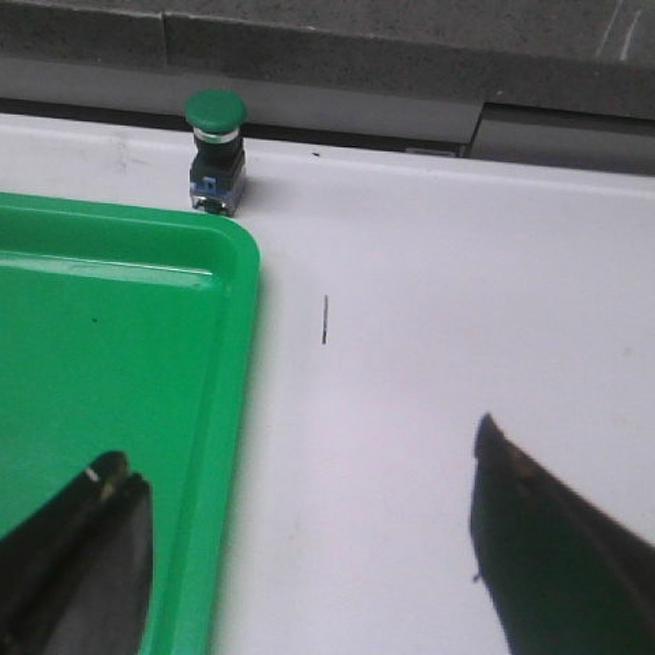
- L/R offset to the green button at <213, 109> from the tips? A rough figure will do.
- That's 2 inches to the left.
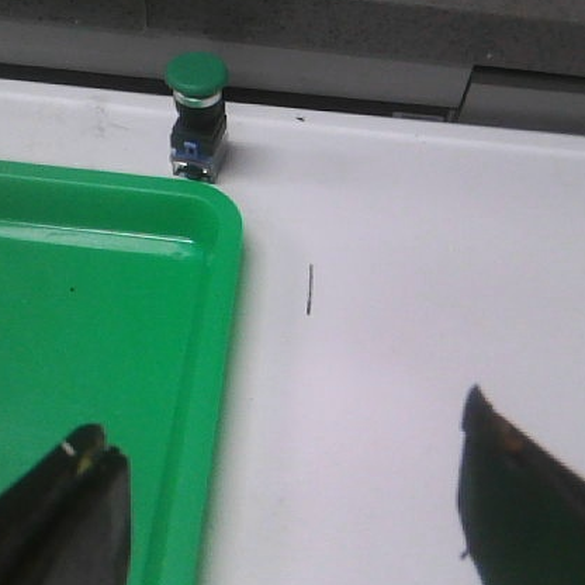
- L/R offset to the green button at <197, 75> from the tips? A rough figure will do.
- That's 2 inches to the left.
